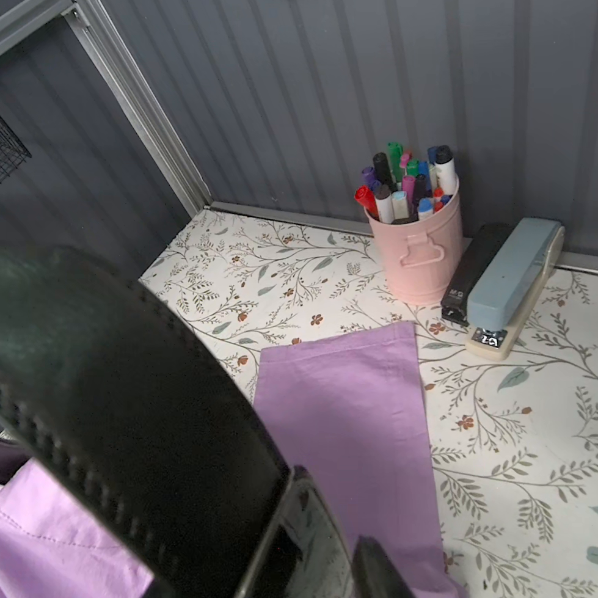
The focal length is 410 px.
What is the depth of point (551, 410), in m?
0.354
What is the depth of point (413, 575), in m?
0.316
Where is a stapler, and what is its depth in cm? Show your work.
Position in the image: (501, 300)
Opposite edges: (474, 352), (543, 219)
Span in pixels = √((543 − 474)² + (352 − 219)²) = 150 px
Actual span ≈ 14.3 cm
Depth = focal length × actual span / span in pixels = 410 × 14.3 / 150 = 39.1 cm
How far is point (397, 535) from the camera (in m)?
0.343
